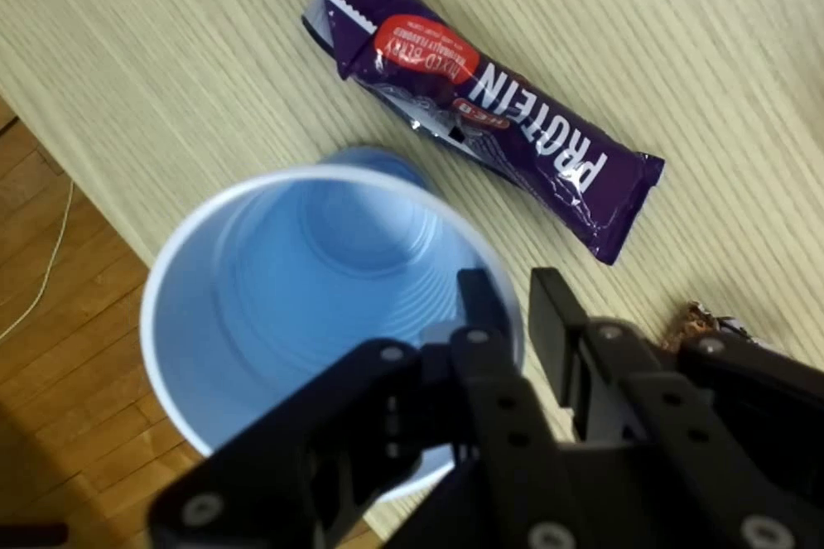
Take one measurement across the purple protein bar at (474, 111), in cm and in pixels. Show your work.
Actual size ≈ 3.8 cm
Edge pixels: (449, 146), (506, 67)
Size in the image = √((506 − 449)² + (146 − 67)²) = 97 px
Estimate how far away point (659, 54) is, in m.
0.233
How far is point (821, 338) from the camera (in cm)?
25.6
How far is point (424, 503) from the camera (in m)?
0.087
